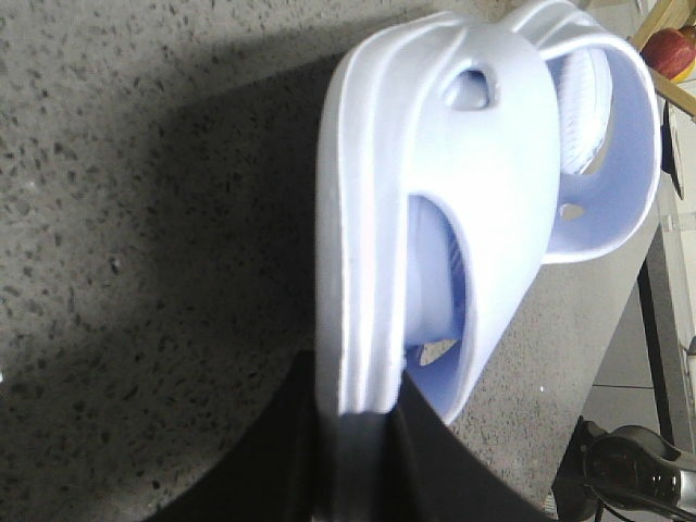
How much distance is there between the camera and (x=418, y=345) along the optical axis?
0.531ft

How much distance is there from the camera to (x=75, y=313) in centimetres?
12.0

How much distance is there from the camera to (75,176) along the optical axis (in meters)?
0.124

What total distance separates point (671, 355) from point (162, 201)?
1438 mm

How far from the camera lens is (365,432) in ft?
0.293

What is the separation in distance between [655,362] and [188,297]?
1.436 meters

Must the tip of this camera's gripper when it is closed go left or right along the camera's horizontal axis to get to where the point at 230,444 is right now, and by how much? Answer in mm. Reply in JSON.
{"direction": "left", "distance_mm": 33}

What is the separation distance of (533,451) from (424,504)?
1.102 feet

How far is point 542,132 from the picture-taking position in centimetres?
16.9

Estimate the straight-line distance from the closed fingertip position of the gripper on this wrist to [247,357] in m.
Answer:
0.053

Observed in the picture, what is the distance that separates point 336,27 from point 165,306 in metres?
0.139

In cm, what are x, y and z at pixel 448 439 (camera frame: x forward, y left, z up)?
(8.1, -1.5, -3.0)

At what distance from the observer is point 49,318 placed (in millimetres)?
115

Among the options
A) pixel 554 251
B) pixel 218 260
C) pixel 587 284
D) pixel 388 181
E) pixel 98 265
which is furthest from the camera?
pixel 587 284

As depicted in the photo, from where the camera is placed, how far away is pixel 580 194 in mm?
224

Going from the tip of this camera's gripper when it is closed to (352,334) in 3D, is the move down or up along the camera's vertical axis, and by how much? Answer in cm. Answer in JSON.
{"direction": "up", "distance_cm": 1.7}

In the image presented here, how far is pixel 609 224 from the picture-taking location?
0.700 ft

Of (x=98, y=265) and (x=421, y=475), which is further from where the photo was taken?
(x=98, y=265)

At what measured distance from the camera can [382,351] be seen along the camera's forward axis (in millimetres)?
89

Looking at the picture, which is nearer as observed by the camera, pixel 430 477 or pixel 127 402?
pixel 430 477

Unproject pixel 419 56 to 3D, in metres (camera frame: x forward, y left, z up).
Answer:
(0.135, -0.018, 0.046)

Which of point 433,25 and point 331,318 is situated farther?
point 433,25

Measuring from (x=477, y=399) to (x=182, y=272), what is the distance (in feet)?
0.676

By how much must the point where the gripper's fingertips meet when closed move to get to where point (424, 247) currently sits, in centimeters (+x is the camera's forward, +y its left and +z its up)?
(2.6, -2.1, 3.1)

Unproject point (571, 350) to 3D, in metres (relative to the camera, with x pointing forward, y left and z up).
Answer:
(0.469, -0.193, -0.097)

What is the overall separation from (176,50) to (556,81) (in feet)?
0.461

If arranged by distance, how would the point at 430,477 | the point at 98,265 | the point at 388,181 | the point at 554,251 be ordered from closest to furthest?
the point at 430,477
the point at 388,181
the point at 98,265
the point at 554,251
